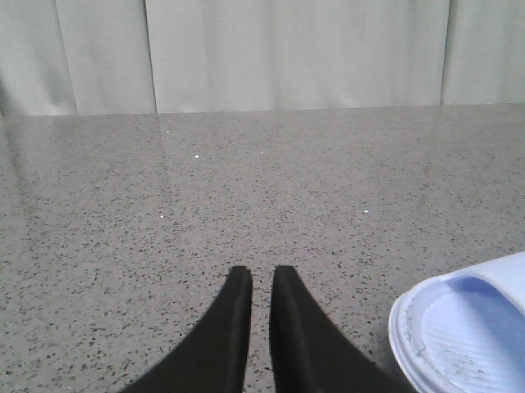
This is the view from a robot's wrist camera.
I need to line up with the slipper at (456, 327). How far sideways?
Maybe 8.9 centimeters right.
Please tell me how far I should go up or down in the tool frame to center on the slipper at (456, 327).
It's 5.6 centimeters down.
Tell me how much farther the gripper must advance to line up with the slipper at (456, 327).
Approx. 5.2 centimeters.
